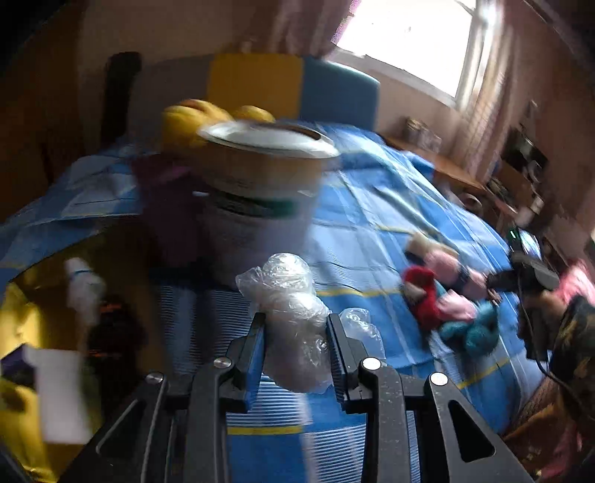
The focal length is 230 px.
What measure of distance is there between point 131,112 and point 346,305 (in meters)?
1.08

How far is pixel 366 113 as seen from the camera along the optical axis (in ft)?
2.77

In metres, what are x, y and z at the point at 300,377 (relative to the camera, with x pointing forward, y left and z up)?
(0.102, -0.002, -0.058)

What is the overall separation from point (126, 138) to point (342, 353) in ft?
2.92

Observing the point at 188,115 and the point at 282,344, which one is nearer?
the point at 282,344

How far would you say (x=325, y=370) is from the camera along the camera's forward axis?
103mm

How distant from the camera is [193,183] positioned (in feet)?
0.68

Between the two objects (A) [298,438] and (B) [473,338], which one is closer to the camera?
(A) [298,438]

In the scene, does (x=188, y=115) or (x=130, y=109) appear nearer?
(x=188, y=115)

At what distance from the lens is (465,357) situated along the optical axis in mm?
226

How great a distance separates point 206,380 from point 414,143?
1566 mm

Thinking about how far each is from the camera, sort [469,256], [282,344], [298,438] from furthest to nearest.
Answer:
[469,256]
[298,438]
[282,344]

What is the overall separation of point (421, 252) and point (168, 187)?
0.39 meters

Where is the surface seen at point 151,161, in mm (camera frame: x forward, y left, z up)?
(210, 168, 115)

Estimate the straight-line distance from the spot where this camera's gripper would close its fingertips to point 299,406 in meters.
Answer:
0.10

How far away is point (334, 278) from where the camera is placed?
0.30m

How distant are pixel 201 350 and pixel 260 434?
0.10m

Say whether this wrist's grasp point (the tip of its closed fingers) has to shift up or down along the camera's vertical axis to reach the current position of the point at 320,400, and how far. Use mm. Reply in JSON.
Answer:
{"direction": "down", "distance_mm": 93}

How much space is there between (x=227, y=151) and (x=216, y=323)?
16.5cm

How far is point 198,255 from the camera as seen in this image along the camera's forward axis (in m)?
0.27

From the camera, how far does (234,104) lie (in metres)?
0.72

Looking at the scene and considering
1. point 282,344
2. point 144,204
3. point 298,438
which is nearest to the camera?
point 282,344

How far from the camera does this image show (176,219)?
0.21 meters

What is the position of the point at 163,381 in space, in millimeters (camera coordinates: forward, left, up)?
(61, 46, -42)

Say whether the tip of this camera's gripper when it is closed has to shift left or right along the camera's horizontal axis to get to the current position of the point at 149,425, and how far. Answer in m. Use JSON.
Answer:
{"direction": "left", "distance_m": 0.042}

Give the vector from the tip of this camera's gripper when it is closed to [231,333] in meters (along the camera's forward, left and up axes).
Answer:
(0.083, 0.064, -0.039)

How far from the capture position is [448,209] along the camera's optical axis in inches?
22.21
